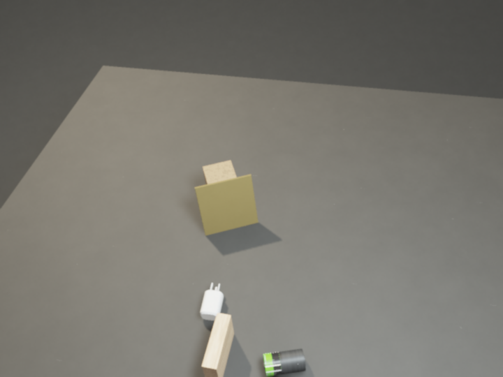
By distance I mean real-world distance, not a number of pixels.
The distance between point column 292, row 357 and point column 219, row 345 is 4.5 inches.
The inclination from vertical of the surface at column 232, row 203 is 17°.
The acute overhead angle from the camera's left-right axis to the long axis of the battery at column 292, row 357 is 7°.
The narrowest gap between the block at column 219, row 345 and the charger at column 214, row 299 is 0.7 inches.
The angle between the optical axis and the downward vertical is 42°.
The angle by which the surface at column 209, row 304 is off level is 1°.
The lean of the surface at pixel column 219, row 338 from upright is 90°.
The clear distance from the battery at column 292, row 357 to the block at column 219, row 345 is 2.2 inches.
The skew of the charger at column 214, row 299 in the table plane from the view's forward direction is 12°.
